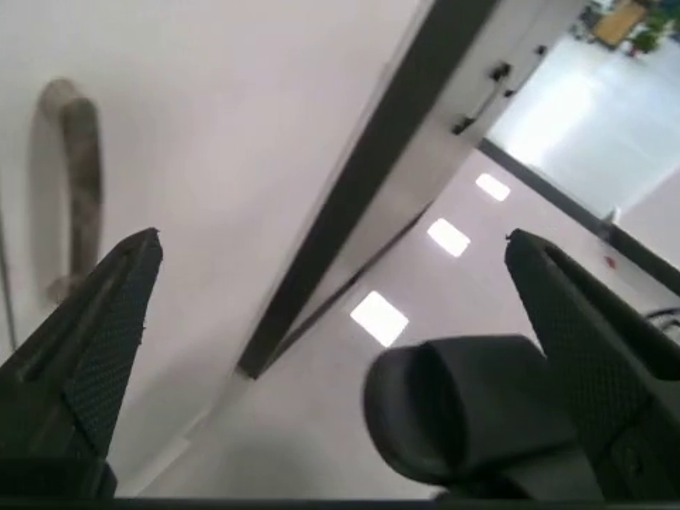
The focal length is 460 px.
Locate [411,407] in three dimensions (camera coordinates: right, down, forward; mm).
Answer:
(42, 91, 281)

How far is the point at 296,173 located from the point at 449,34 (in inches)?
7.59

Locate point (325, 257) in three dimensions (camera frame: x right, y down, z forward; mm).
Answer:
(-20, 3, 593)

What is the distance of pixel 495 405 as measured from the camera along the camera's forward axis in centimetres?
28.0

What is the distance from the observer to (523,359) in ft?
1.01

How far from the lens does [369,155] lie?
479 mm

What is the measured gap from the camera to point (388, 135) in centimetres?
46.0

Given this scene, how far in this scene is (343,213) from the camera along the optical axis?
537 mm

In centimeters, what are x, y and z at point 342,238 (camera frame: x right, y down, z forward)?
(0.1, -1.9, 56.8)

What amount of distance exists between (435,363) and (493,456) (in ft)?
0.20

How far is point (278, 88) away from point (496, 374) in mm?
211

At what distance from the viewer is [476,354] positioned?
0.984 feet

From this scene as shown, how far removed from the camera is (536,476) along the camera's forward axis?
265 mm

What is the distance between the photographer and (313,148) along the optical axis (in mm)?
288

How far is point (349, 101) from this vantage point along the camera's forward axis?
27.9 cm
